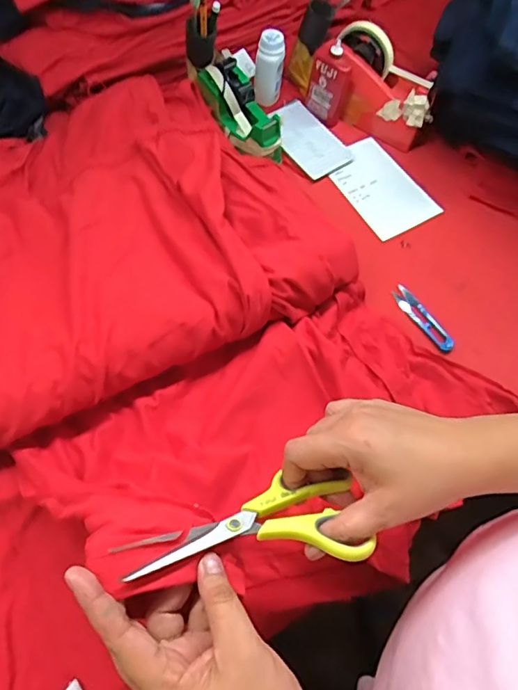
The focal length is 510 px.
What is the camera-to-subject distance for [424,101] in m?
0.700

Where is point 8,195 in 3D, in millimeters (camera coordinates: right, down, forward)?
(-296, -177, 602)

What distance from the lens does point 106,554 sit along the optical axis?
0.329 meters

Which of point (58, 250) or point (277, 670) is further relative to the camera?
point (58, 250)

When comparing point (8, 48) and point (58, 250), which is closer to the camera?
point (58, 250)

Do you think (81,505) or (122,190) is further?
(122,190)

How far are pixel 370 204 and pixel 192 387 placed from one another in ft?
1.238

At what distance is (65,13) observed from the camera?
66.3 cm

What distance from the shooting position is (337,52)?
68.8 cm

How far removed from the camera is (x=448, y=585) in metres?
0.378

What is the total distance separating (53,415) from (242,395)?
0.193 metres

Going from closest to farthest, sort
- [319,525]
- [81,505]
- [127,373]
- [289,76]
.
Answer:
[319,525] < [81,505] < [127,373] < [289,76]

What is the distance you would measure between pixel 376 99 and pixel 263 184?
25.6 cm

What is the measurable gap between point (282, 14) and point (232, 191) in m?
0.402

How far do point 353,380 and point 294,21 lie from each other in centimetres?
60.2

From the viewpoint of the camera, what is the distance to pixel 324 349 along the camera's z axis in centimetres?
55.1

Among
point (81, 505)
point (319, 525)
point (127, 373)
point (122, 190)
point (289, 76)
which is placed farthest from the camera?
point (289, 76)

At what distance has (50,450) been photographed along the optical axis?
0.513 m

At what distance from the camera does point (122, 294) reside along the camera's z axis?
52.2cm

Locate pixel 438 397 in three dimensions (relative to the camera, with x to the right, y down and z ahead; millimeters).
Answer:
(209, 61, 596)

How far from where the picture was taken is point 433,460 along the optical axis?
350 millimetres

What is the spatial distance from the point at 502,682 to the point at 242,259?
416 mm

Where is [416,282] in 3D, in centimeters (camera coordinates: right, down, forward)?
(21.0, -8.3, 68.2)
